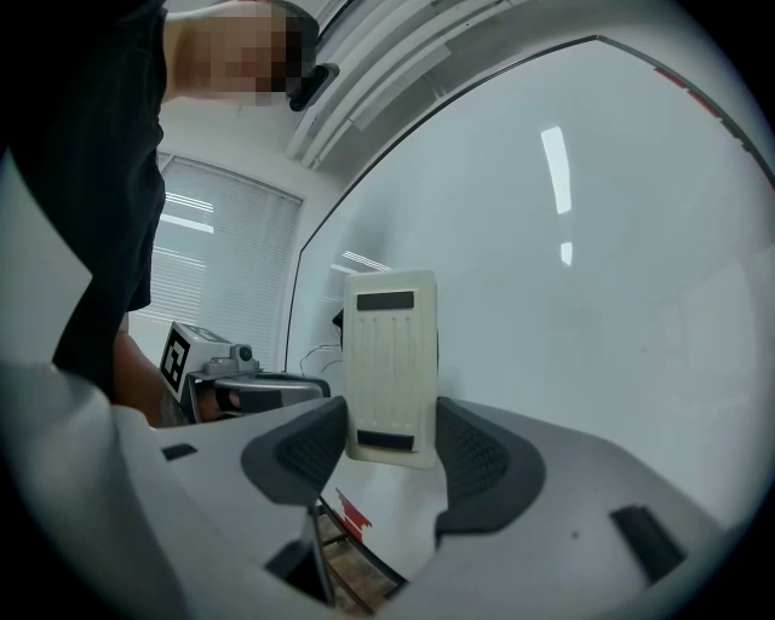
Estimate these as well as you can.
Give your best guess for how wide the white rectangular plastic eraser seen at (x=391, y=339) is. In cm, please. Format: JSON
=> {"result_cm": 4.8}
